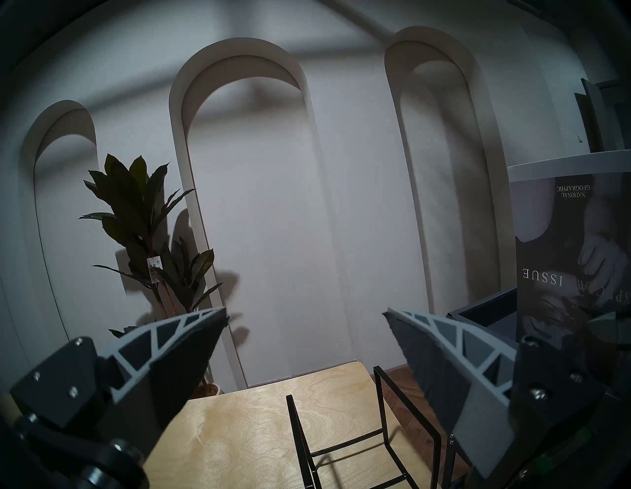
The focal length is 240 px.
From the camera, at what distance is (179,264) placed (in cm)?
123.8

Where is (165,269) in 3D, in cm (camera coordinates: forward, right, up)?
(118.3, -75.6, -13.7)

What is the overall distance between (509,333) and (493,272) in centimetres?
180.2

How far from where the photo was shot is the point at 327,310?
1617 mm

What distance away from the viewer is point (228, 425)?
0.374 metres

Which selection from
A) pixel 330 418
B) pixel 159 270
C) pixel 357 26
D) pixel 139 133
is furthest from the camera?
pixel 357 26

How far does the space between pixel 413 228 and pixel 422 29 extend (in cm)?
140.7

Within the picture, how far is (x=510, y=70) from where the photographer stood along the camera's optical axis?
1.445 meters

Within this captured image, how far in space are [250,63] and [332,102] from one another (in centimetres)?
63.6

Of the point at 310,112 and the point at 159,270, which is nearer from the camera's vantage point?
the point at 159,270

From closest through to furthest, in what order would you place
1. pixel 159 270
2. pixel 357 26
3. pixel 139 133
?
1. pixel 159 270
2. pixel 139 133
3. pixel 357 26

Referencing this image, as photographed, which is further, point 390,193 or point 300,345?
point 300,345

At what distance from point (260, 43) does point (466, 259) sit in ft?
6.646

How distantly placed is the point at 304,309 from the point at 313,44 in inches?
65.41

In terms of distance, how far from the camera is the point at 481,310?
36.3 cm

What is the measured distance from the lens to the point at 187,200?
1299 millimetres

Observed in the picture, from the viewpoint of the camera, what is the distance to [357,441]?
273 mm

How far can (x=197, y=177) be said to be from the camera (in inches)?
57.30

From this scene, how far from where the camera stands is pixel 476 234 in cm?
170.3

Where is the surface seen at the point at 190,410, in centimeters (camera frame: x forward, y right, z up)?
(42.2, -23.8, -33.2)

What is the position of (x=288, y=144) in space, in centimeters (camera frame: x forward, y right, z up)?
(149.2, -14.3, 62.8)

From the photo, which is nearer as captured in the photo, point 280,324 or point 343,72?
point 343,72

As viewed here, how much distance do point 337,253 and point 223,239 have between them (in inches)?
28.86
